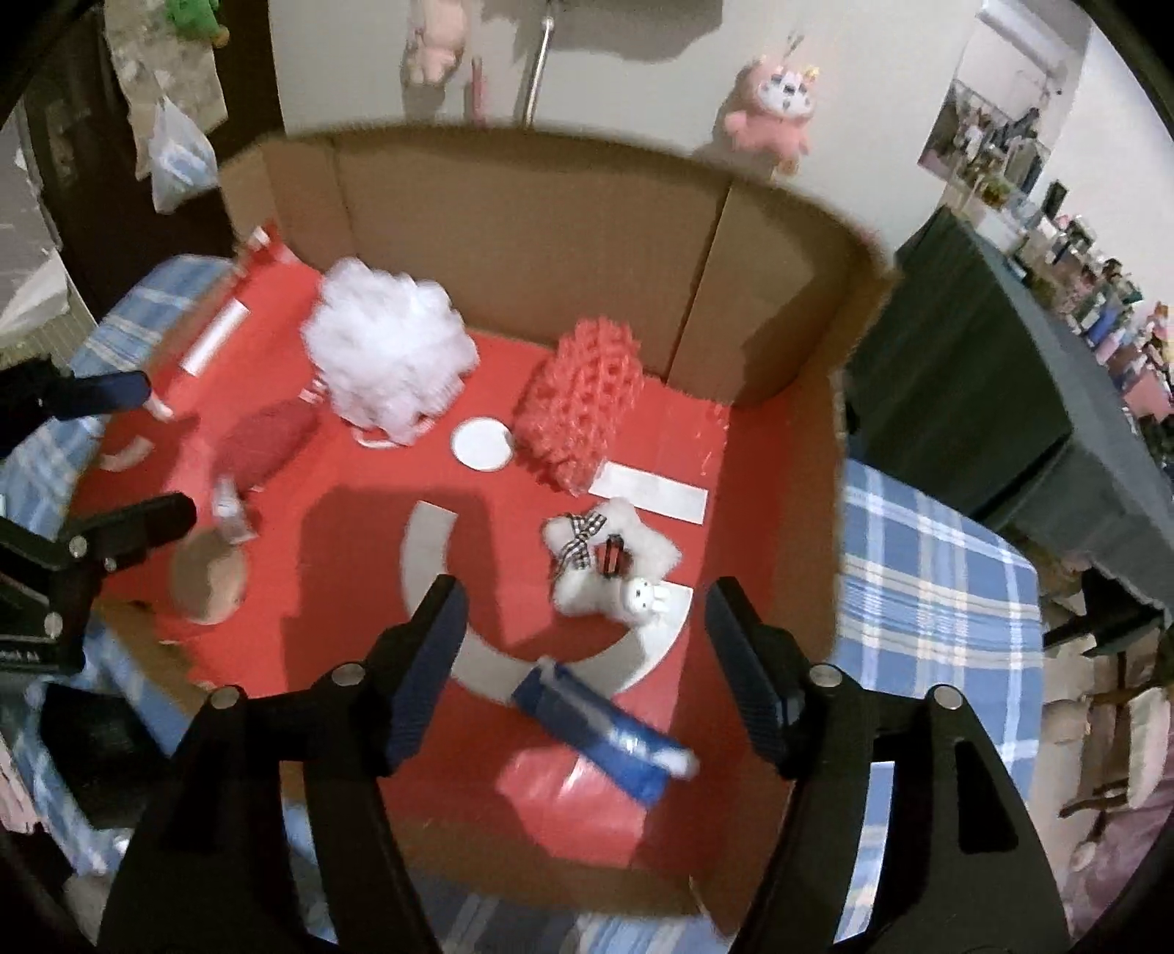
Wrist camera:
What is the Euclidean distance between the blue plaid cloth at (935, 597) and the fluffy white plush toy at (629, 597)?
About 8.2 inches apart.
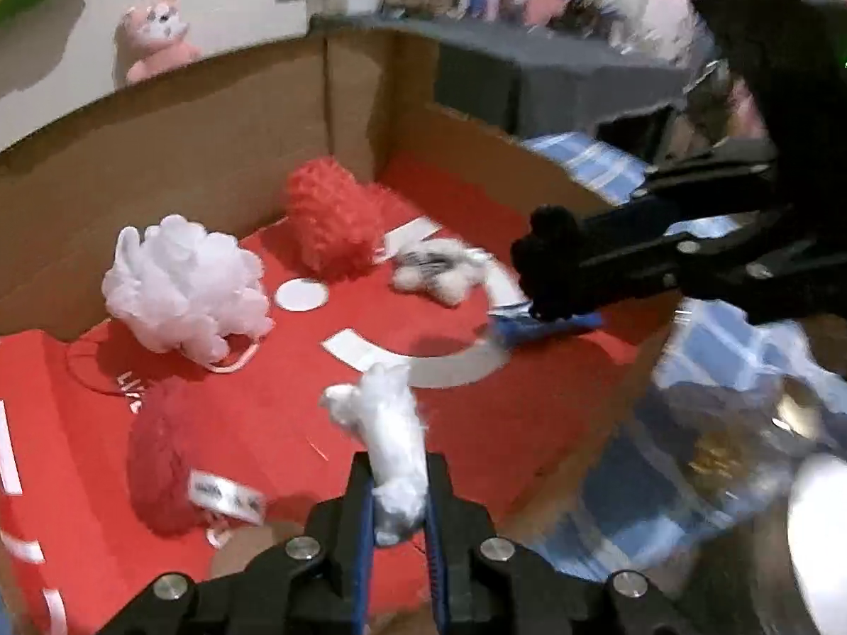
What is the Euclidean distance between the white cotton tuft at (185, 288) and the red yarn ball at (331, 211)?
About 4.2 inches apart.
